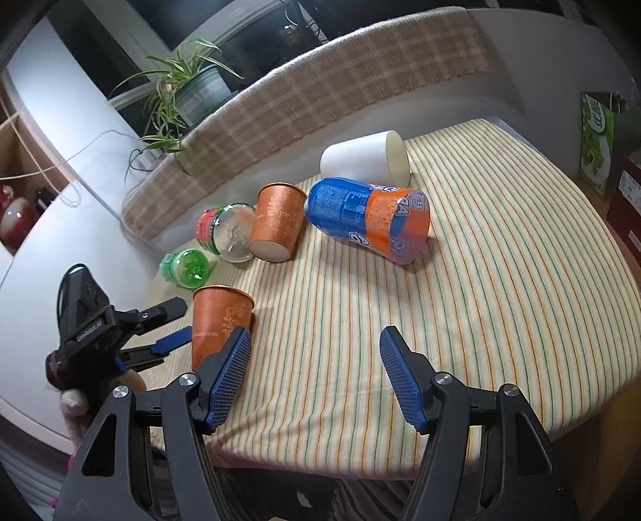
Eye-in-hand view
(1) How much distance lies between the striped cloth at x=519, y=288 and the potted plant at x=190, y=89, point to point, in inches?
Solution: Estimated: 25.5 inches.
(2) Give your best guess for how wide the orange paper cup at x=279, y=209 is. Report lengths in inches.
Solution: I'd put it at 2.2 inches.
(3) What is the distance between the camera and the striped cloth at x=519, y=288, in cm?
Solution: Looks like 13.9 centimeters.
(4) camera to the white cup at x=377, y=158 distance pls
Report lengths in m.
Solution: 0.231 meters from the camera.
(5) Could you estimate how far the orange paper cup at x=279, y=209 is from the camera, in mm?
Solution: I'd say 282 millimeters.
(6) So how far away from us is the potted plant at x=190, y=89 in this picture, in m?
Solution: I'd estimate 0.391 meters.
